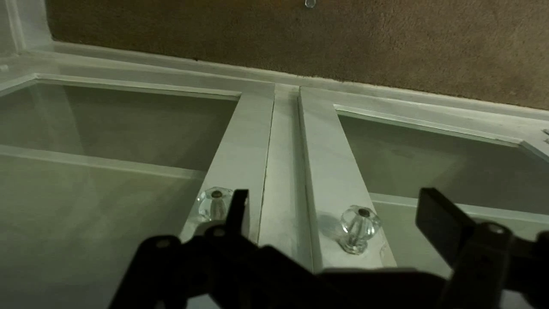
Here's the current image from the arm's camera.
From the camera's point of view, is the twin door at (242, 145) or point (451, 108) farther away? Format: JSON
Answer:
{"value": "point (451, 108)"}
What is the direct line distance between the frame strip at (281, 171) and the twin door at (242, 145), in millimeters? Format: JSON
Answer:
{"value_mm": 58}
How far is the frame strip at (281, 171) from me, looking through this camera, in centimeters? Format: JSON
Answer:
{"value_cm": 36.7}
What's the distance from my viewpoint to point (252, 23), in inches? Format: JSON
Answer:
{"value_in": 26.4}
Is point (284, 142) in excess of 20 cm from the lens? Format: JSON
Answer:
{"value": true}
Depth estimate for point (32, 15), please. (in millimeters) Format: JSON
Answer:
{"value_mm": 646}
